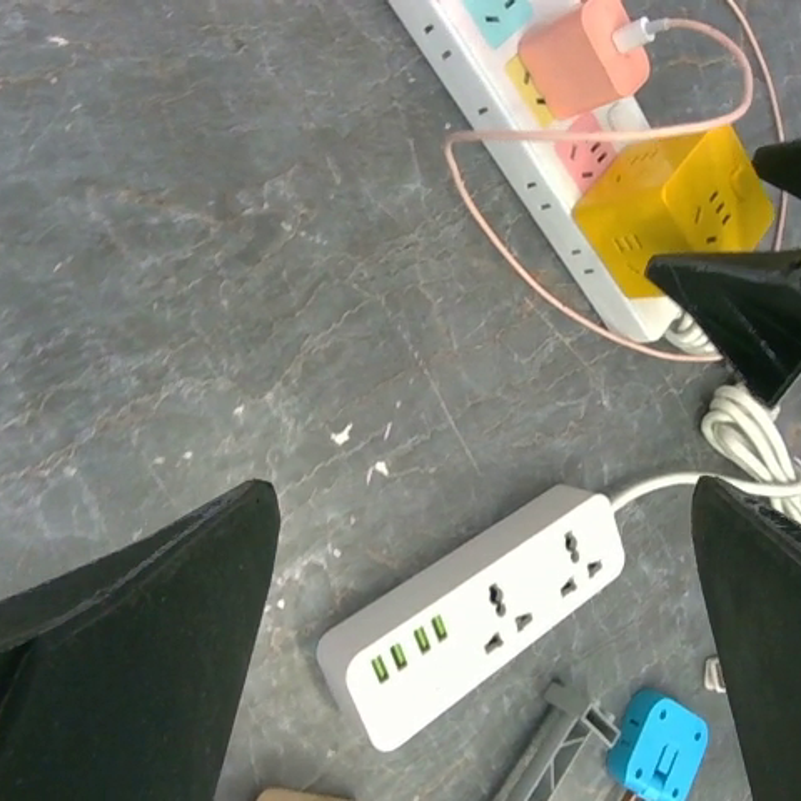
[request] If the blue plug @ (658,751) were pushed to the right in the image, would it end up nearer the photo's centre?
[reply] No
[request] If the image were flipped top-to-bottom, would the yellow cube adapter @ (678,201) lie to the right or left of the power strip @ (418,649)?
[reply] Right
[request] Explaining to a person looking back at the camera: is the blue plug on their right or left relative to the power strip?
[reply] Left
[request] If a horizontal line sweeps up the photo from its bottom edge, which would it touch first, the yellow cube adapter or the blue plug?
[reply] The blue plug
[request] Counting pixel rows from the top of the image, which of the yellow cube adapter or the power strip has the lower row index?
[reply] The yellow cube adapter
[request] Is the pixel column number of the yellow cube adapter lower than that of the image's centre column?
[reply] No
